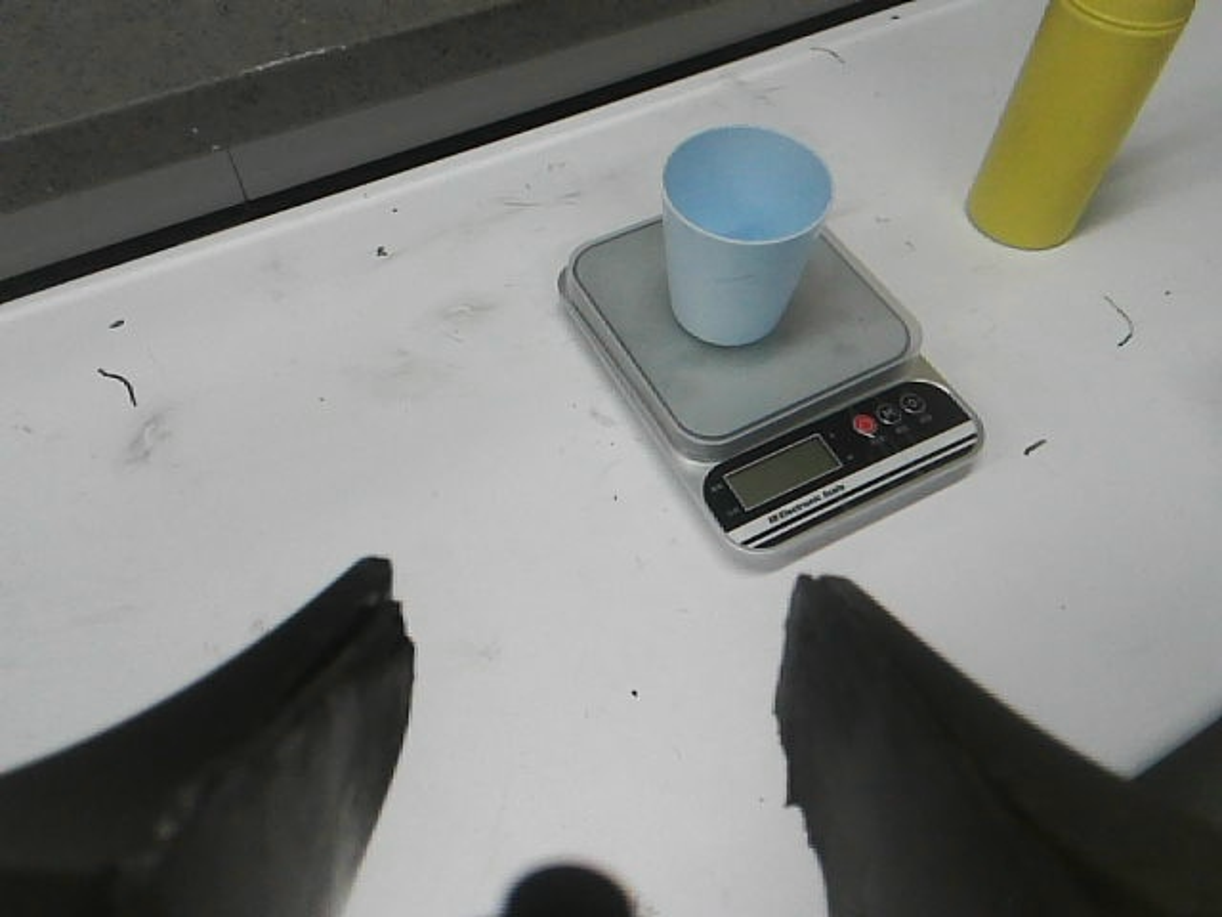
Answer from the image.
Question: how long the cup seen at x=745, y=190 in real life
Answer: 3.9 in

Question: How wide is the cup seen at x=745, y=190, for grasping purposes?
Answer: 2.6 in

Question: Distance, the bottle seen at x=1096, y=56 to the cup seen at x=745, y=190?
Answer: 7.1 in

